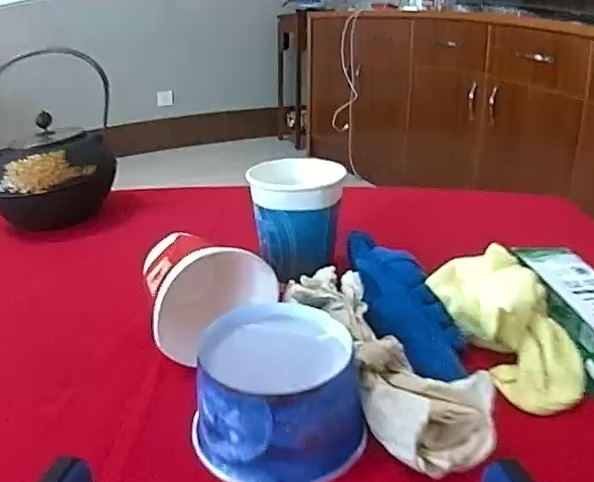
- Which has the larger distance to the camera, the spot at pixel (70, 67) or the upturned blue paper cup @ (277, 412)?
- the spot at pixel (70, 67)
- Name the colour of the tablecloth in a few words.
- Bright red
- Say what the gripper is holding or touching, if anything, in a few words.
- Nothing
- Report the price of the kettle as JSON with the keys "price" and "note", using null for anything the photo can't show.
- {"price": null, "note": "The photo can't show what the kettle cost."}
